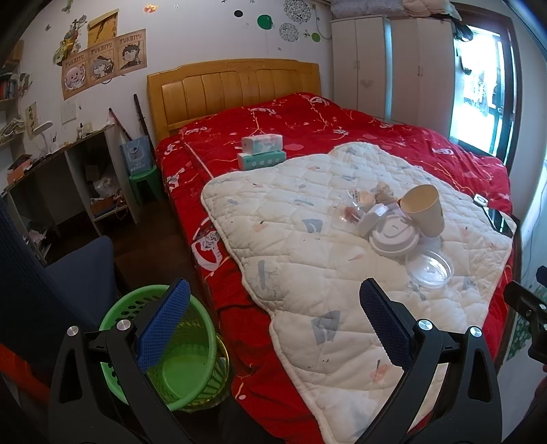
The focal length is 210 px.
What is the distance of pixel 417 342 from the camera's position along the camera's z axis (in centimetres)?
5.6

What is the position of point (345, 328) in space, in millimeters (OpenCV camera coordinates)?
(88, 135, 231)

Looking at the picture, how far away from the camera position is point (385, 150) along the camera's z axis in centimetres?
89.5

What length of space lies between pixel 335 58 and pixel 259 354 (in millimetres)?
2769

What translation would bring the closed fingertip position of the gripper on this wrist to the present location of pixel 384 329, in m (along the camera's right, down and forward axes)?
(0.050, 0.015, -0.053)

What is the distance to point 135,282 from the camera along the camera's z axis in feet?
3.107

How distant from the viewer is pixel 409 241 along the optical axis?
0.295m

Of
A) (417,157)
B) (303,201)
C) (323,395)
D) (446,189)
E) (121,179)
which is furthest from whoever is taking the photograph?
(121,179)

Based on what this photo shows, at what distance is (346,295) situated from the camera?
261 millimetres

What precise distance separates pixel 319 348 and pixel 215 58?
211.2 cm

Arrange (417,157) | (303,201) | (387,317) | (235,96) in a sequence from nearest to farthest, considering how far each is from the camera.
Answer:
1. (387,317)
2. (303,201)
3. (417,157)
4. (235,96)

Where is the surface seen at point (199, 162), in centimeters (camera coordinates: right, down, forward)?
(-31.1, -24.0, 80.9)

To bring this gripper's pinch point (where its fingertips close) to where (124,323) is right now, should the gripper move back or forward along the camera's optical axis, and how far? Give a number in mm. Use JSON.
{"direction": "back", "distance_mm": 67}

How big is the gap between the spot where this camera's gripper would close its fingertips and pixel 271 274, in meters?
0.185

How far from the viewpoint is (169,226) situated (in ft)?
4.366

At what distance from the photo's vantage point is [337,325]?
234 millimetres

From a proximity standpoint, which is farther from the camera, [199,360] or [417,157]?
[417,157]

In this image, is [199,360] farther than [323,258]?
Yes

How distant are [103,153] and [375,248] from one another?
5.944ft

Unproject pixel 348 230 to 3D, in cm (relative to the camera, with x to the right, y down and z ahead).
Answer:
(14.0, 1.9, 38.4)

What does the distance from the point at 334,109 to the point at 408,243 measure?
1709 millimetres

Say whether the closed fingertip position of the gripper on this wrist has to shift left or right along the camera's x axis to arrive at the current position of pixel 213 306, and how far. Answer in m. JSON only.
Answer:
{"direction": "left", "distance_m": 0.122}

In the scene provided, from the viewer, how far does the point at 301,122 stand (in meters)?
1.450

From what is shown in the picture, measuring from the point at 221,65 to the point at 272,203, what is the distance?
67.19 inches

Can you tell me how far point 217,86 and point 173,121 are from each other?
1.602 ft

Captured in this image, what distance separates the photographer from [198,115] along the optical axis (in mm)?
1542
